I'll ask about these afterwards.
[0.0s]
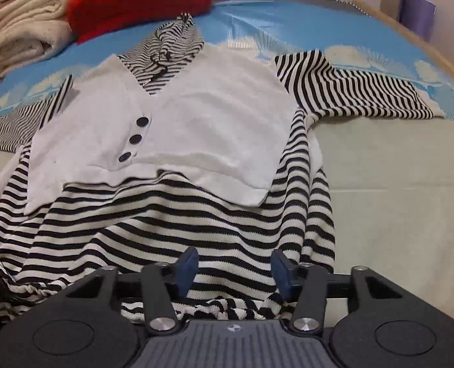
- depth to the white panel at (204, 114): 14.9 inches
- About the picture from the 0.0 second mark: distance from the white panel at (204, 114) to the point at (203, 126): 1.2 inches
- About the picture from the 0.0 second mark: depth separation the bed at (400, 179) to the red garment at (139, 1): 16.1 inches
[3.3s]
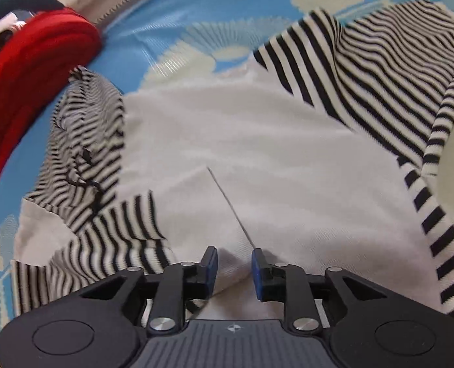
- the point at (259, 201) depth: 7.5 inches
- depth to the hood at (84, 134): 13.0 inches
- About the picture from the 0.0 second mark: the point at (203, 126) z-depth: 14.2 inches
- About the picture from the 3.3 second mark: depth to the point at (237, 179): 8.1 inches
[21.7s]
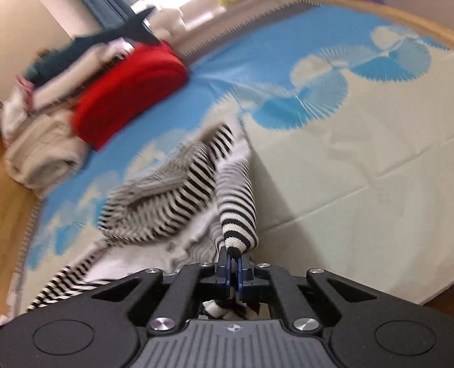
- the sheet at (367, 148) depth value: 15.0 inches
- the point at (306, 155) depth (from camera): 17.5 inches
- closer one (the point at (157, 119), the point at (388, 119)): the point at (388, 119)
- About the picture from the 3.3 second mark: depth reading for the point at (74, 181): 11.3 inches
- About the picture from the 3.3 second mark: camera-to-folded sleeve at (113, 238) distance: 8.7 inches
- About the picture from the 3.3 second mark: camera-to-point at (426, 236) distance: 4.8 inches
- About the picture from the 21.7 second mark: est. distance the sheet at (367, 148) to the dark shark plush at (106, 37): 47.4 inches
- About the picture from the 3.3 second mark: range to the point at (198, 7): 17.1 inches
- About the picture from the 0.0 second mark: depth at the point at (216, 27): 26.4 inches
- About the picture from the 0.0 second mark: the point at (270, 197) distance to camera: 10.8 inches
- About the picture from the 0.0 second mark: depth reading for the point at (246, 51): 21.2 inches
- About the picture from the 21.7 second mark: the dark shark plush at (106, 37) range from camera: 36.9 inches
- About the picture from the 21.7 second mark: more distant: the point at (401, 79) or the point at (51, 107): the point at (51, 107)
